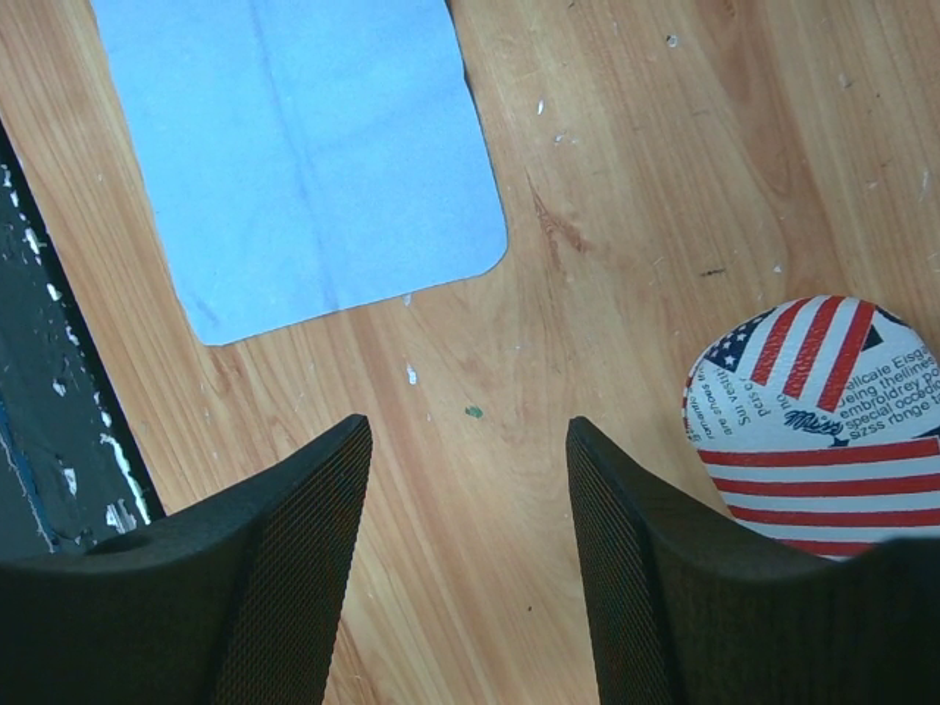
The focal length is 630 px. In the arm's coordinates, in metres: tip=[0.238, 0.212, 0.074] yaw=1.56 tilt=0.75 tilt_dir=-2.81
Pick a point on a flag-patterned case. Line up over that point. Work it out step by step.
Flag-patterned case: pixel (843, 426)
Spot straight below the gripper: (528, 378)
Gap right in the picture ≈ 0.084 m
Gap up in the picture ≈ 0.003 m
Picture right, in the arm's axes = (cos(yaw), sin(yaw)) = (cos(1.56), sin(1.56)) = (0.011, 1.000)
Picture up, in the arm's axes = (-sin(yaw), cos(yaw)) = (-1.000, 0.011)
Move = gap right × picture right + gap up × picture up = 0.084 × (0.011, 1.000) + 0.003 × (-1.000, 0.011) = (-0.002, 0.084) m
Goal = tip + move = (0.238, 0.212) + (-0.002, 0.084) = (0.236, 0.296) m
Length of the move = √((-0.002)² + 0.084²) = 0.084 m
Lined up already (within 0.02 m)? 0.084 ≥ 0.02, so no
